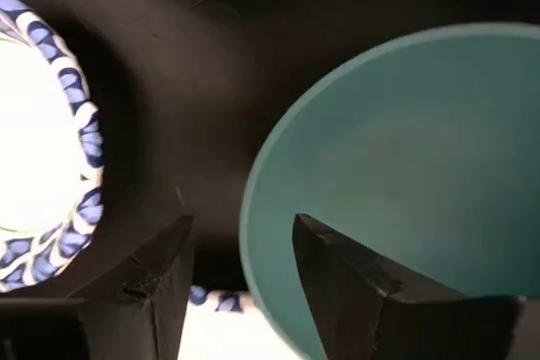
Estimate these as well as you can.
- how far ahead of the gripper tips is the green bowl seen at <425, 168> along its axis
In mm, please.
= 59
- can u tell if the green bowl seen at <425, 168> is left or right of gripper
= right
